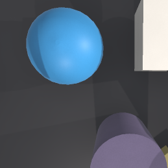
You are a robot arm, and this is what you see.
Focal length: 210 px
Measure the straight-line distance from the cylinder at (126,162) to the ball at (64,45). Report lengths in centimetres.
approximately 10 centimetres
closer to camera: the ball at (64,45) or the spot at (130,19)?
the ball at (64,45)
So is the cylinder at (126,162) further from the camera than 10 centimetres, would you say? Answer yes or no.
yes
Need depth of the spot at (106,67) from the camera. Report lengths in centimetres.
approximately 23 centimetres
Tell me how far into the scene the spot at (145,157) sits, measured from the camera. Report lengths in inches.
approximately 6 inches
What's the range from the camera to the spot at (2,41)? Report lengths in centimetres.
approximately 24 centimetres
